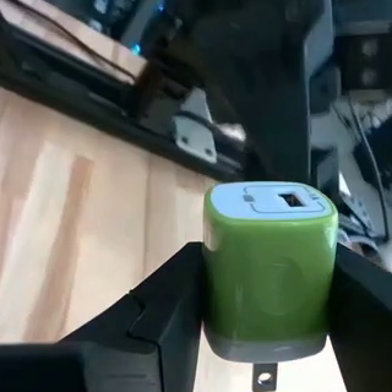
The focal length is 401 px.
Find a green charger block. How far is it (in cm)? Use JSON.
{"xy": [270, 266], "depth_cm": 8.2}
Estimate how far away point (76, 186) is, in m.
0.331
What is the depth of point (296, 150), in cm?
14.3
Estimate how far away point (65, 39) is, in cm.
45.5
